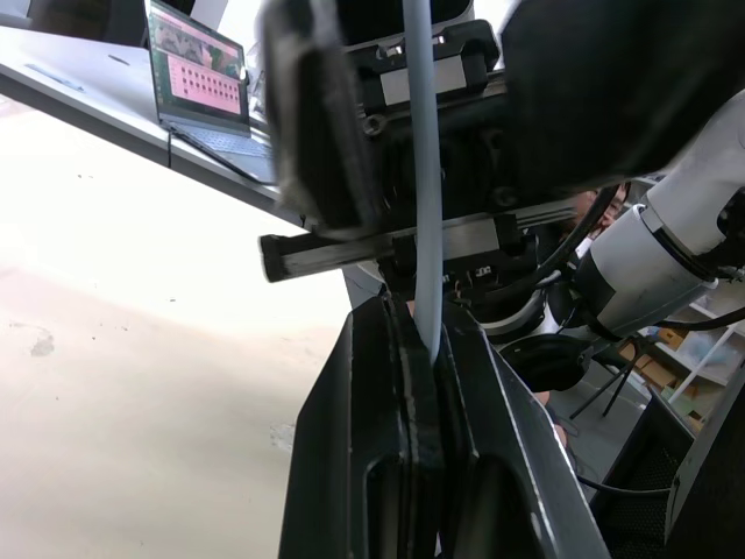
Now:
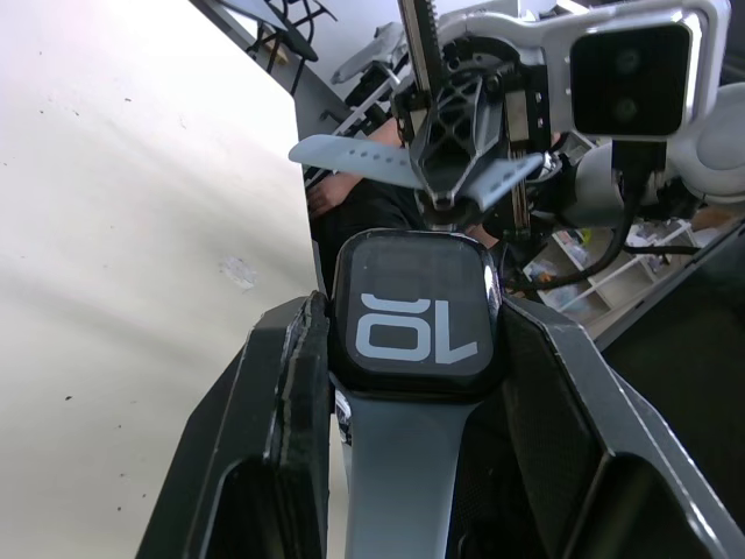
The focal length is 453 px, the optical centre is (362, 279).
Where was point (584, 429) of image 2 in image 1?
on the gripper
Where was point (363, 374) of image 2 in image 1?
on the gripper
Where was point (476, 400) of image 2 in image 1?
on the gripper
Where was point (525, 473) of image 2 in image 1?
on the gripper
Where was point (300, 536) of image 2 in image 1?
on the gripper
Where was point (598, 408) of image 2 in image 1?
on the gripper
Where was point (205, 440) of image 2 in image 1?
on the gripper
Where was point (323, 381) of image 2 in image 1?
on the gripper
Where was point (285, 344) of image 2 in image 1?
on the gripper
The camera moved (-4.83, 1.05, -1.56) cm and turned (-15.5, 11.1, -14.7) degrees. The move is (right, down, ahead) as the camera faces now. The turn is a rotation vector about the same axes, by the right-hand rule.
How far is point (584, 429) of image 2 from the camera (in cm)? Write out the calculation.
In image 1: it moves with the camera, so can't triangulate
Estimated depth ≈ 5.9 cm
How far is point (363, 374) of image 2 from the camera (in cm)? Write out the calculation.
In image 1: it moves with the camera, so can't triangulate
Estimated depth ≈ 8.5 cm
